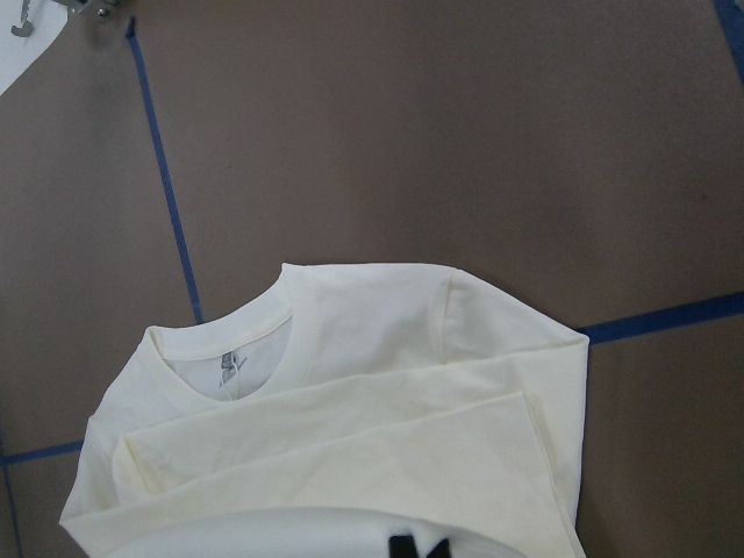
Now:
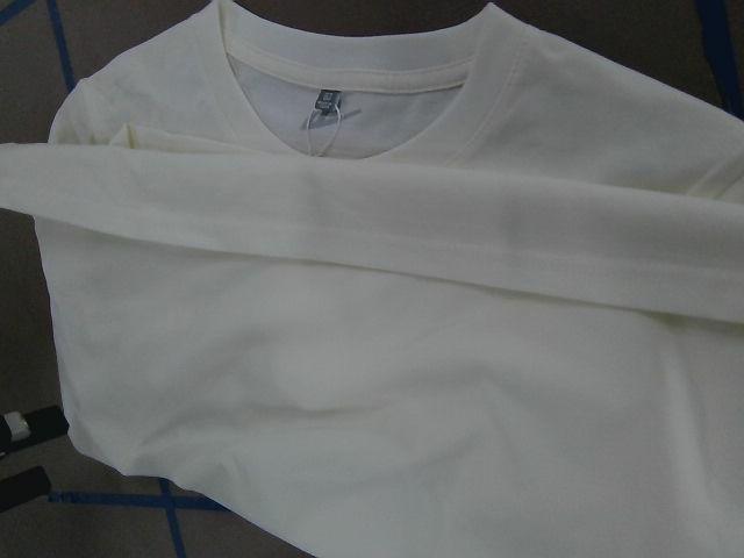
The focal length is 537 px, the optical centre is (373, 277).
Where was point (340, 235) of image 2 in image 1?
out of view
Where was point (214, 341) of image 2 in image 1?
out of view
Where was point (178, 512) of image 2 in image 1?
out of view
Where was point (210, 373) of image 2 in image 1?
out of view
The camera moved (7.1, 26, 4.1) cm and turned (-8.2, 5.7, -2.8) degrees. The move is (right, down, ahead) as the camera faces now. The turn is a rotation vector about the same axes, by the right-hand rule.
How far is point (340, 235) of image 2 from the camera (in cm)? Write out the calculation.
Same point in image 1: out of view, so can't triangulate
Depth ≈ 30.9 cm
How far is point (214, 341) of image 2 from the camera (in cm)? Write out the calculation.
Same point in image 1: out of view, so can't triangulate
Depth ≈ 36.1 cm
